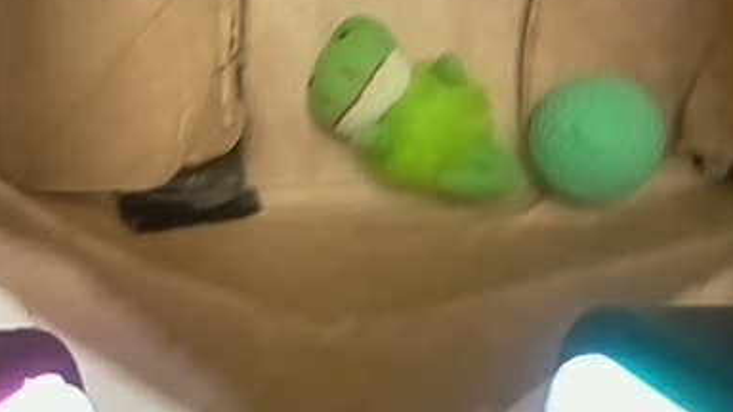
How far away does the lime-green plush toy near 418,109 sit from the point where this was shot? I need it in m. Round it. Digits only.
0.21
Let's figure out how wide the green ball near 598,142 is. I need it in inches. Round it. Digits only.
2
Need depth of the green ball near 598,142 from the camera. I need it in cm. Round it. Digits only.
20
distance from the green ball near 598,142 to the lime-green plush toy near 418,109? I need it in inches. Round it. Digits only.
2
